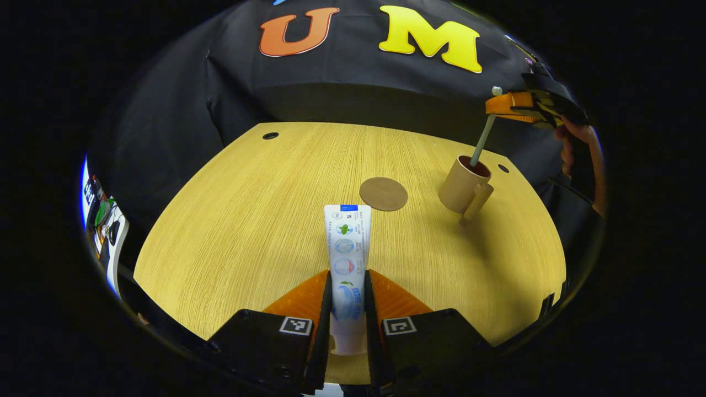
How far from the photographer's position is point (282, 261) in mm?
212

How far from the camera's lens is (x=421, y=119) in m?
0.49

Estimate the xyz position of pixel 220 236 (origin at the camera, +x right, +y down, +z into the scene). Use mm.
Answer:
(-212, 58, 222)

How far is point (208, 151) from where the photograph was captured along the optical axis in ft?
1.76

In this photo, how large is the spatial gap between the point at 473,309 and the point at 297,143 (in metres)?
0.55

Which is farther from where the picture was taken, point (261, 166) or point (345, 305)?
point (261, 166)

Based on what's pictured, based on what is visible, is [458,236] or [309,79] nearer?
[458,236]

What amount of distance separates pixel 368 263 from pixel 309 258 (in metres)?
0.08

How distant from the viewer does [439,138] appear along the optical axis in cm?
52.7

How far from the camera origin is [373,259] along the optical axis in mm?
223

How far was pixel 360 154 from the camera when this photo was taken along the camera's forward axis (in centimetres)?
40.2

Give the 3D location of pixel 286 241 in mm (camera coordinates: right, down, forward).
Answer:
(-93, 60, 233)

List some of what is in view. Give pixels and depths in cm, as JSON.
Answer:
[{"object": "toothpaste", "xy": [348, 248], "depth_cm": 13.4}, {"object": "coaster", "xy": [383, 194], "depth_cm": 31.0}, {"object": "toothbrush", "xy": [482, 144], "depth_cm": 21.2}, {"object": "cup", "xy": [461, 184], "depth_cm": 25.7}, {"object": "desktop", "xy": [249, 221], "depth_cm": 25.0}]

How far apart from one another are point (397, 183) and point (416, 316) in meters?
0.29

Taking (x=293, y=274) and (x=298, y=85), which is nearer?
(x=293, y=274)

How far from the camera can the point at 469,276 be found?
0.20 m

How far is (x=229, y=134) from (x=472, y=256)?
2.974 ft

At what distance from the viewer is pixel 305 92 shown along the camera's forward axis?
0.45 metres
